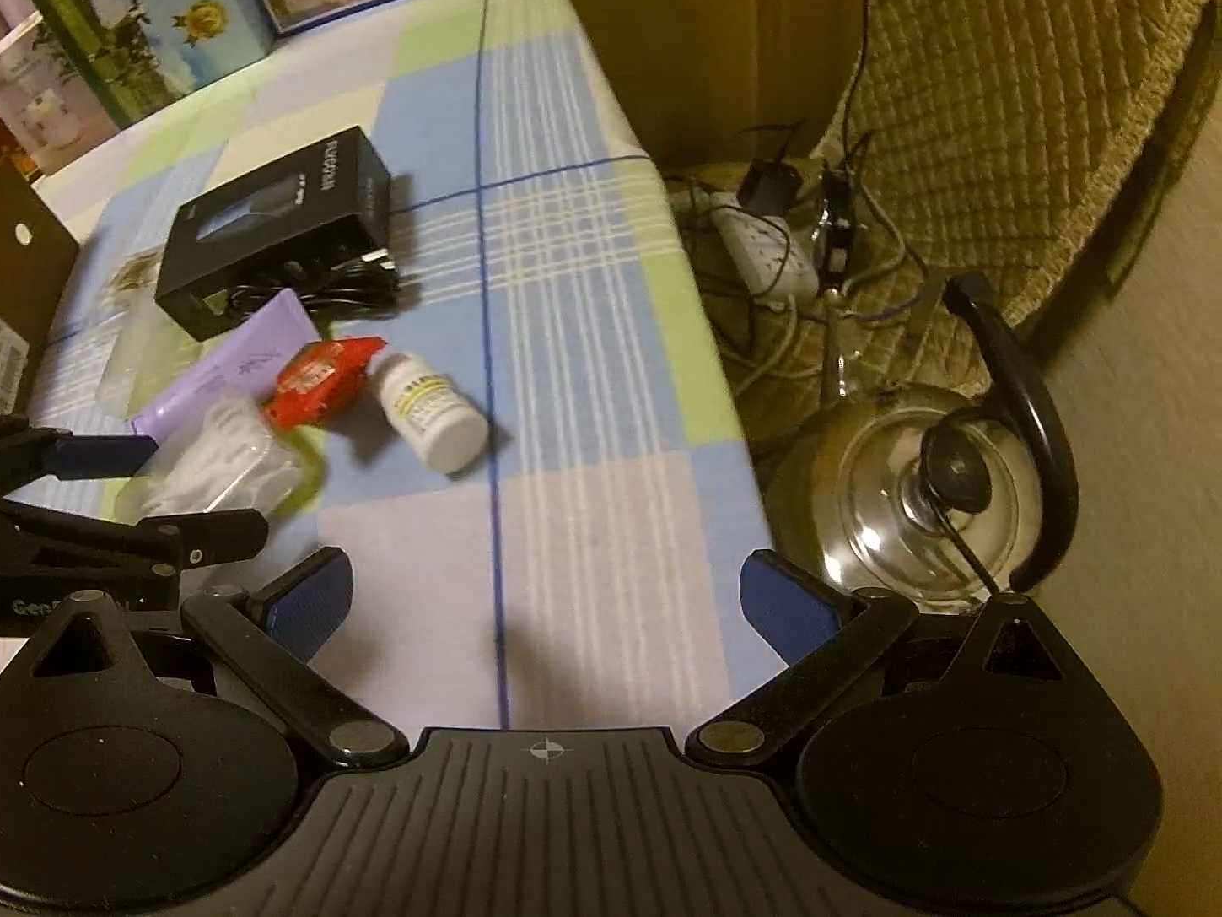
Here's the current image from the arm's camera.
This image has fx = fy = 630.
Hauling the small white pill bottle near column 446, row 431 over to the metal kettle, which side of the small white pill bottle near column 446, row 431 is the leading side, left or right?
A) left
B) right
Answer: B) right
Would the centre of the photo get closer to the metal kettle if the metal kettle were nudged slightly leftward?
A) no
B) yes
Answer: B) yes
